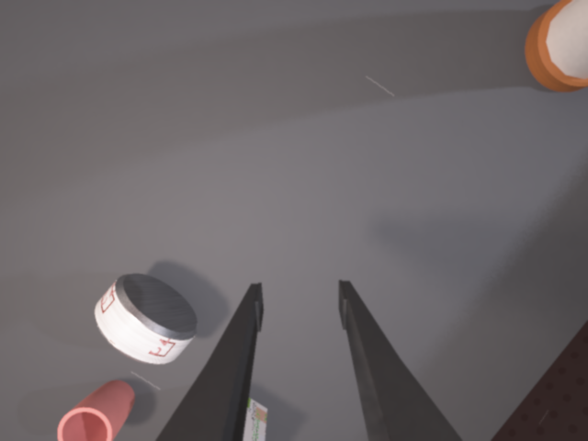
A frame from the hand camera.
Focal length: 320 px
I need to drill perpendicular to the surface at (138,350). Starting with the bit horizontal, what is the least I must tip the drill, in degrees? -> roughly 71°
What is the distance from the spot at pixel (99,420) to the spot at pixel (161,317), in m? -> roughly 0.156 meters
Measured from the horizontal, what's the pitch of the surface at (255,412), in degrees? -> roughly 90°
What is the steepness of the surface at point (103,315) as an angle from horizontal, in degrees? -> roughly 38°
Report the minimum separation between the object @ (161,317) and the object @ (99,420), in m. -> roughly 0.070 meters
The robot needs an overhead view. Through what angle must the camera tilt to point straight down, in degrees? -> roughly 3°
